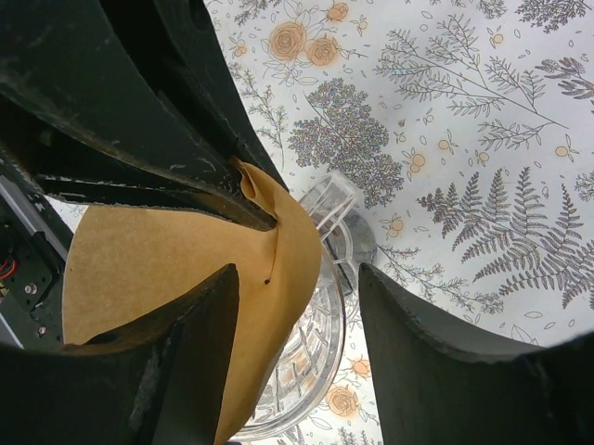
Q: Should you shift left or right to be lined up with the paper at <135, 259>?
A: left
